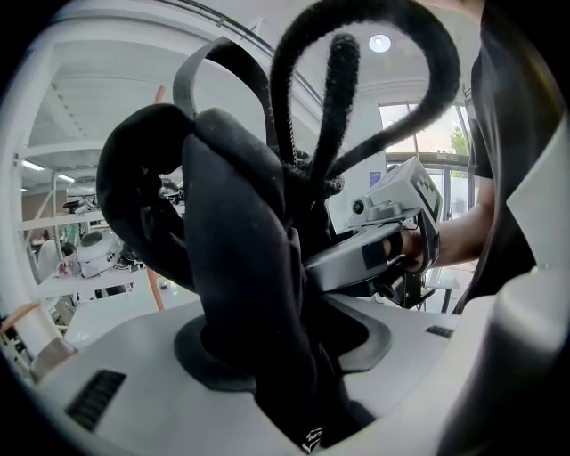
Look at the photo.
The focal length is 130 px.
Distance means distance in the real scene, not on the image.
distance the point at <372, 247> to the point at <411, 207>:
69 mm
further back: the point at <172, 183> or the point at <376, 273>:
the point at <172, 183>
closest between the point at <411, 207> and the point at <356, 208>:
the point at <411, 207>
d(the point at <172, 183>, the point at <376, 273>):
1342 mm
